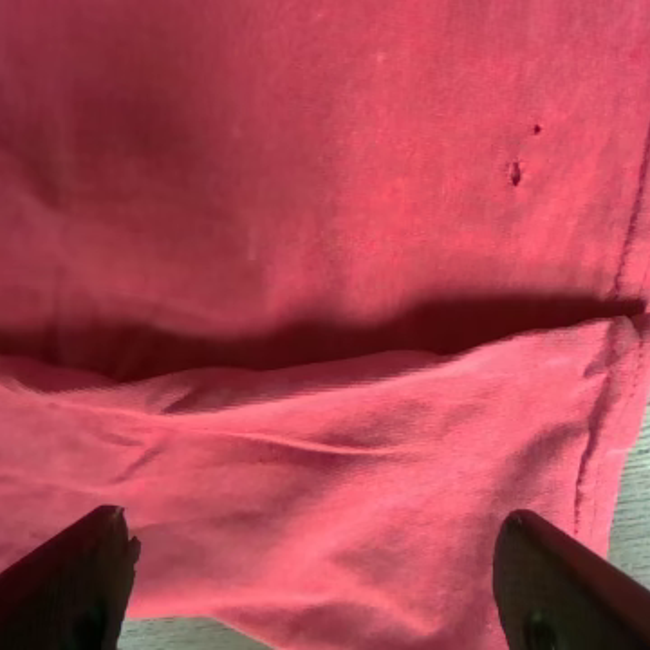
Check whether the cloth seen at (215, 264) sits less than 5cm away from the jaw tips.
no

